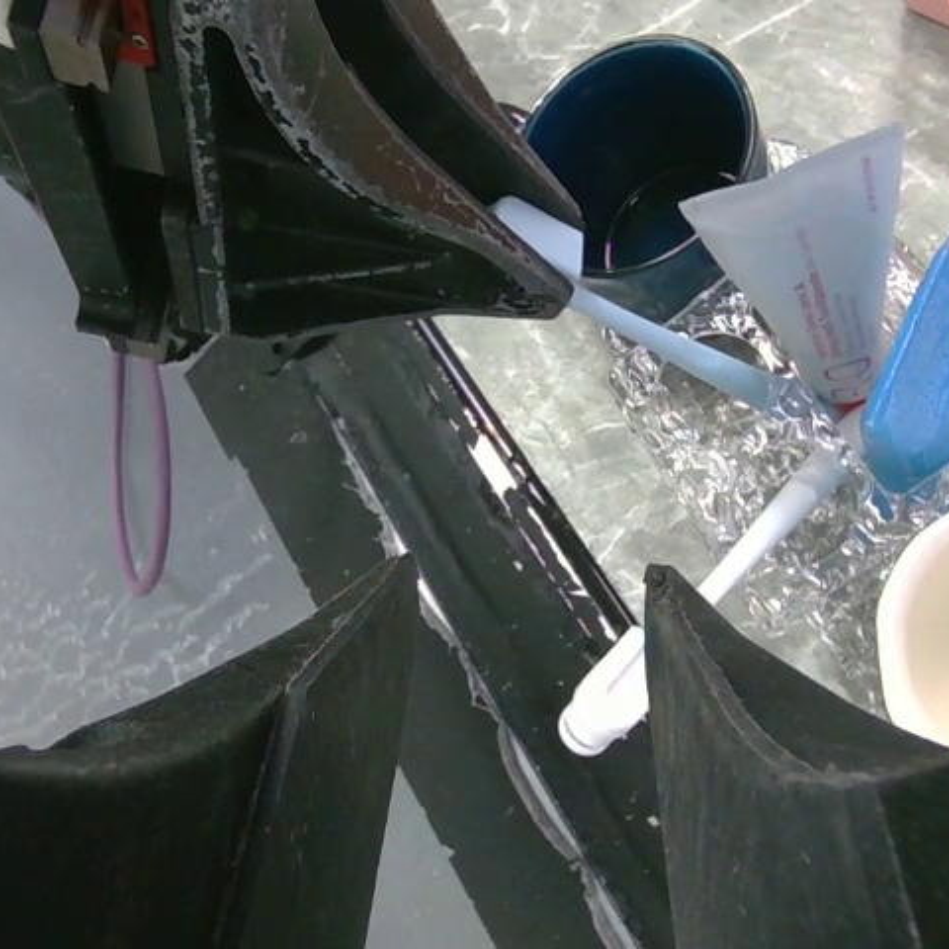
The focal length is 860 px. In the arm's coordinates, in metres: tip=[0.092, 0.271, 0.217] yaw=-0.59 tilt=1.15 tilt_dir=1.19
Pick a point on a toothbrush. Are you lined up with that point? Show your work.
Toothbrush: at (603, 710)
Spot straight below the gripper: (771, 630)
Gap right in the image ≈ -0.009 m
Gap up in the image ≈ -0.026 m
Image right, in the arm's axes = (cos(yaw), sin(yaw)) = (cos(-0.59), sin(-0.59)) = (0.831, -0.556)
Image up, in the arm's axes = (-sin(yaw), cos(yaw)) = (0.556, 0.831)
Move = gap right × image right + gap up × image up = -0.009 × (0.831, -0.556) + (-0.026) × (0.556, 0.831) = (-0.022, -0.017) m
Goal = tip + move = (0.092, 0.271) + (-0.022, -0.017) = (0.070, 0.254) m
Length of the move = √((-0.022)² + (-0.017)²) = 0.028 m
Lined up (within 0.02 m)? 0.028 ≥ 0.02, so no
